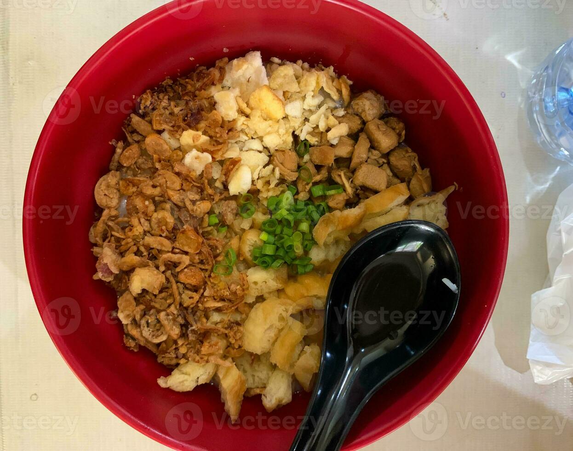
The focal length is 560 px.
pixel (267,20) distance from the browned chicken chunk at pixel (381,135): 6.6 cm
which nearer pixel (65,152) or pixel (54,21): pixel (65,152)
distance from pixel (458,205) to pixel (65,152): 16.1 cm
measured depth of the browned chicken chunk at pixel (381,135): 23.4 cm
